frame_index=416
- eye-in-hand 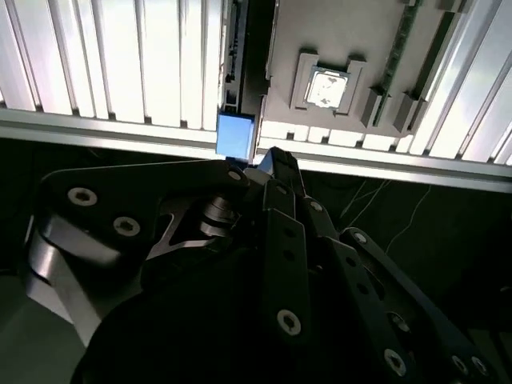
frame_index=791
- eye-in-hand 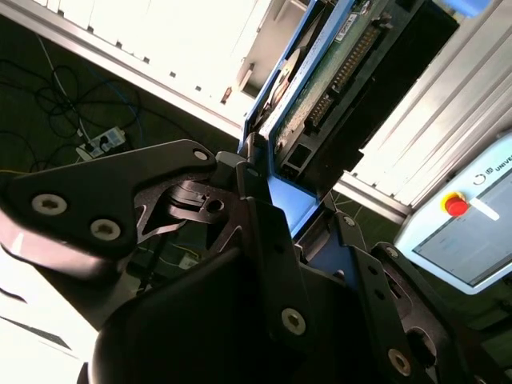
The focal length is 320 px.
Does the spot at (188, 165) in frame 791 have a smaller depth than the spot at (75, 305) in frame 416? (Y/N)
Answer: N
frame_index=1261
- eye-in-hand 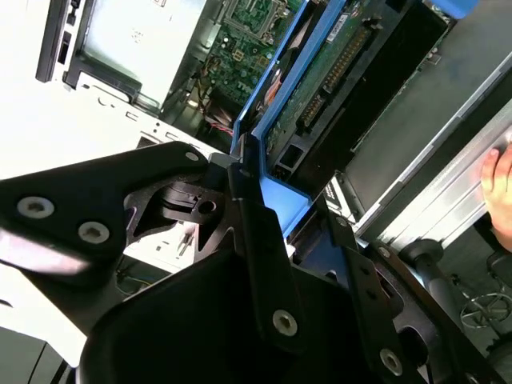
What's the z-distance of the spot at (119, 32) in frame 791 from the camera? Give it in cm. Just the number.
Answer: 42.0
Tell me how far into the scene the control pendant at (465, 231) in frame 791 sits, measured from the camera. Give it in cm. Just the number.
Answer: 52.2
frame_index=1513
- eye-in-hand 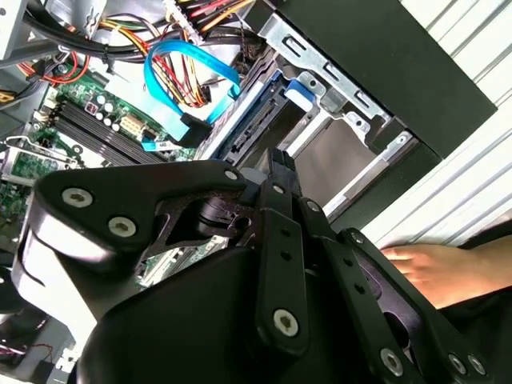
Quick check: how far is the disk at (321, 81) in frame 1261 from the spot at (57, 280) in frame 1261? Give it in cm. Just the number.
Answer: 10.8
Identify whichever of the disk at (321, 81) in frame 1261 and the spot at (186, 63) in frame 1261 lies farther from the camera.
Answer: spot at (186, 63) in frame 1261
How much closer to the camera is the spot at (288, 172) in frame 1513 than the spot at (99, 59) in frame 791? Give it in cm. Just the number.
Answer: 28.7
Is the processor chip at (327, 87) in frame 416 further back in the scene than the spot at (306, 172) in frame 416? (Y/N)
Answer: N
